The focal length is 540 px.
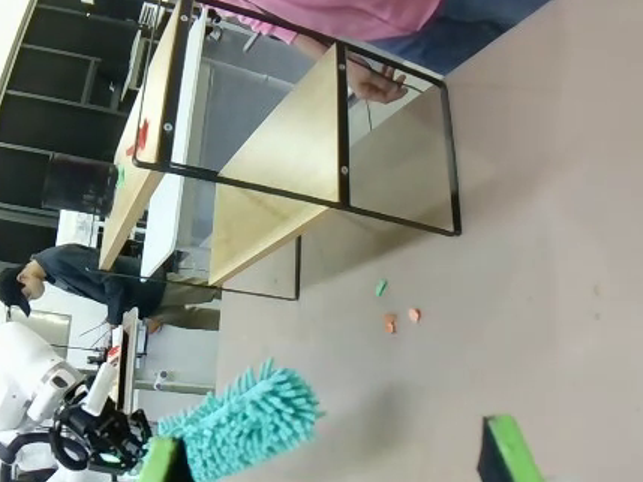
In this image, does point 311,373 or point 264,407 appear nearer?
point 264,407

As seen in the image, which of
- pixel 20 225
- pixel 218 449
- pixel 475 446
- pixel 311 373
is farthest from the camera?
pixel 20 225

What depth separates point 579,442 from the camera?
1.291 feet

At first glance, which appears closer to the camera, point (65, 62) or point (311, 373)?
point (311, 373)

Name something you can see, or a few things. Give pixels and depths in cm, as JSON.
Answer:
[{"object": "shelf", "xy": [287, 124], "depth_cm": 64.1}]

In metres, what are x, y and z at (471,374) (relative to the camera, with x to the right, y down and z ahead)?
(0.153, 0.133, 0.525)

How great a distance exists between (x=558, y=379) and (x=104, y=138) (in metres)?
5.009

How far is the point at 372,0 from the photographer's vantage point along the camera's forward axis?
2.159ft

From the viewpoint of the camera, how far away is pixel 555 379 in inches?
17.02

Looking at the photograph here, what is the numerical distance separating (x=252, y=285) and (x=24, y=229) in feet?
13.670

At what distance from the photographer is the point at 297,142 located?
61.4 cm

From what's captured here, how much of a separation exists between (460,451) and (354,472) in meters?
0.202

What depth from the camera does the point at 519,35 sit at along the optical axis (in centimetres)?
54.6

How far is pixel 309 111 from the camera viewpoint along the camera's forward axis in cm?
60.2

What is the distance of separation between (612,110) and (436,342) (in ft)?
1.002

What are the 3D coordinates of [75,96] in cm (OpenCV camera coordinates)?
(-231.3, -142.1, 471.0)

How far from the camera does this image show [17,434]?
0.779 metres

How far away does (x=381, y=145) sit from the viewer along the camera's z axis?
76.2 cm
